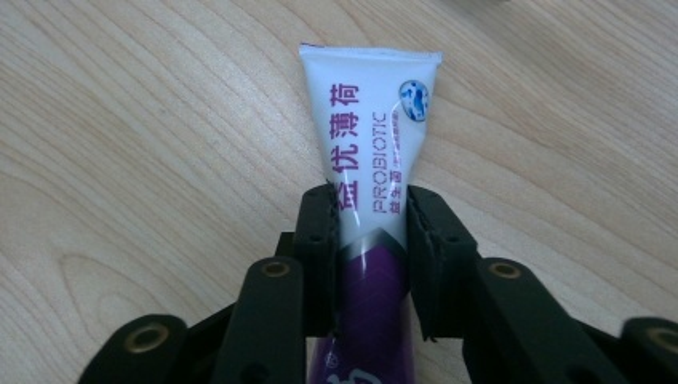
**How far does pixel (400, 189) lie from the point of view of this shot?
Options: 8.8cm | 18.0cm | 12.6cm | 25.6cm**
8.8cm

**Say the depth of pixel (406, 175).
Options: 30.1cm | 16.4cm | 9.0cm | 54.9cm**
9.0cm

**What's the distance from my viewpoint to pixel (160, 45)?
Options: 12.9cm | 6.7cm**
12.9cm

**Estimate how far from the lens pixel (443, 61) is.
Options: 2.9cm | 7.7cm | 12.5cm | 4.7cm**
12.5cm

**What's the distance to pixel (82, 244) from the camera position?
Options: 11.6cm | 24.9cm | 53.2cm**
11.6cm

